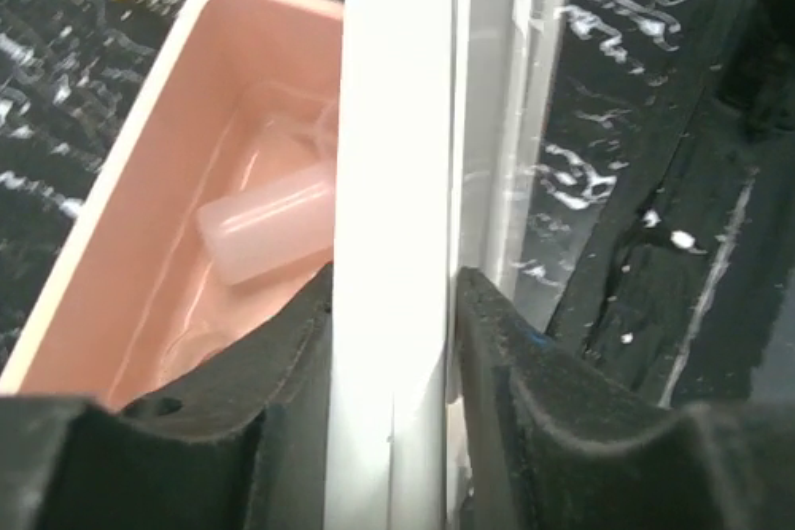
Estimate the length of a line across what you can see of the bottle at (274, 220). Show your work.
Real size ≈ 5.6 cm
Edges: (262, 186), (291, 263)
Size in pixels = √((291 − 262)² + (263 − 186)²) = 82 px
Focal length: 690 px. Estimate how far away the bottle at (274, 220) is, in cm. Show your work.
Depth = focal length × real size ÷ size in pixels = 690 × 5.6 ÷ 82 = 47.1 cm
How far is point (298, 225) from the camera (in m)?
0.466
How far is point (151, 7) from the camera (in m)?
0.566
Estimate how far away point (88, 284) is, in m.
0.367
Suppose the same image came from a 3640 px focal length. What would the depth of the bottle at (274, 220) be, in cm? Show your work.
Depth = focal length × real size ÷ size in pixels = 3640 × 5.6 ÷ 82 = 248.6 cm
